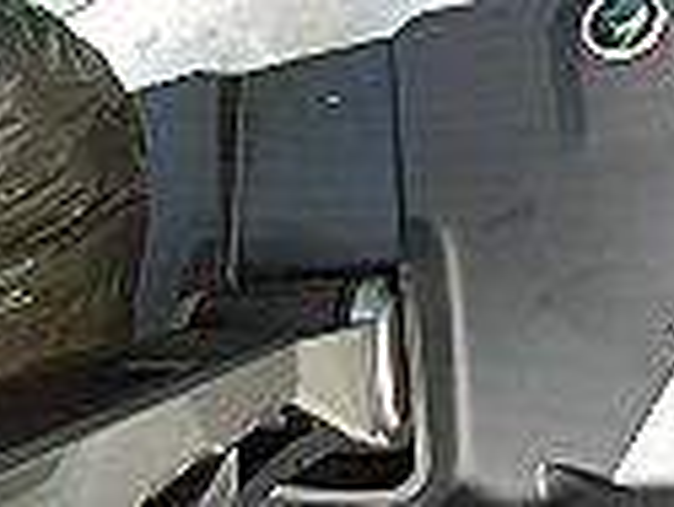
The distance between the lens and the spot at <628, 29> is 15.3 inches.
Comparing the spot at <45, 83> and the spot at <590, 277>, the smaller distance from the camera belongs to the spot at <45, 83>.
Measured from the camera, the spot at <498, 455> is 15.4 inches away.
The real-world distance between the spot at <574, 256> and the spot at <498, 455> is approximately 6.7 inches.
The estimated distance from the spot at <45, 83> to the spot at <487, 455> is 15.5 inches.
The 3D distance between the spot at <256, 261> and the spot at <590, 277> comes to 12.1 inches.
